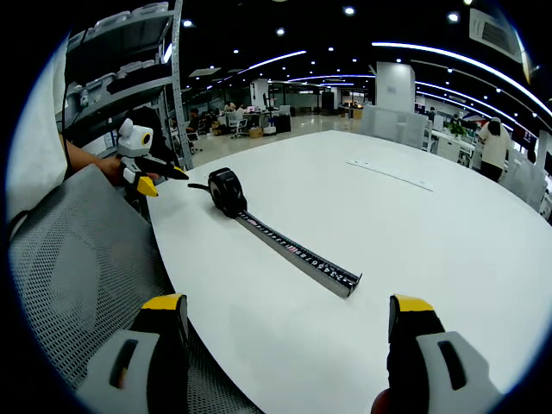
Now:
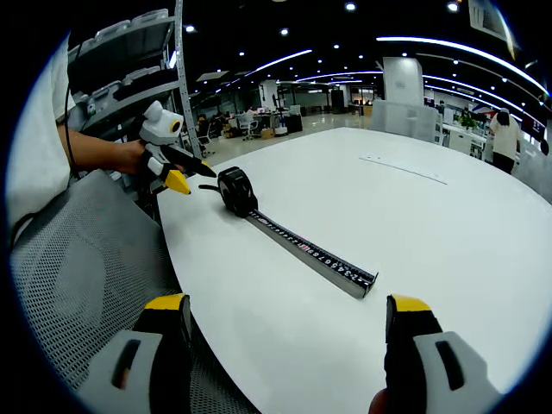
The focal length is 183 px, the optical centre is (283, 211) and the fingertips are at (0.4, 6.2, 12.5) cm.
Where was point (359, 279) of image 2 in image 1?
[344, 280]
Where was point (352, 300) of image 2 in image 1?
[337, 300]
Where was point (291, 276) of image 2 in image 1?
[279, 276]
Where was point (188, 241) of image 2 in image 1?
[179, 241]
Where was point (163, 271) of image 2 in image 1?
[155, 270]
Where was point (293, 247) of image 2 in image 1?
[281, 248]
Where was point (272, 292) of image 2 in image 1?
[262, 291]
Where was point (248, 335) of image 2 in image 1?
[241, 334]
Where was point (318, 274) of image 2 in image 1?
[305, 275]
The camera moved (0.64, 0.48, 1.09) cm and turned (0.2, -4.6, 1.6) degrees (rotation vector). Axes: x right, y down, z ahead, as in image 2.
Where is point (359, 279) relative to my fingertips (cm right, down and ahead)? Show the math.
Same point in image 1: (344, 280)
Lens distortion: too large to triangulate
Depth: about 18.0 cm
Right of the camera: about 8.5 cm
Down from the camera: about 7.5 cm
Offset = (right, down, depth) - fingertips = (8.5, 7.5, 18.0) - (0.4, 6.2, 12.5) = (8.1, 1.3, 5.5) cm
Between the fingers? no
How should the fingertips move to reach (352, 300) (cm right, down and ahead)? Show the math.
Same point in image 1: (337, 300)
Lens distortion: too large to triangulate
Depth: about 17.5 cm
Right of the camera: about 7.6 cm
Down from the camera: about 9.8 cm
Offset = (right, down, depth) - fingertips = (7.6, 9.8, 17.5) - (0.4, 6.2, 12.5) = (7.2, 3.6, 5.0) cm
Between the fingers? no
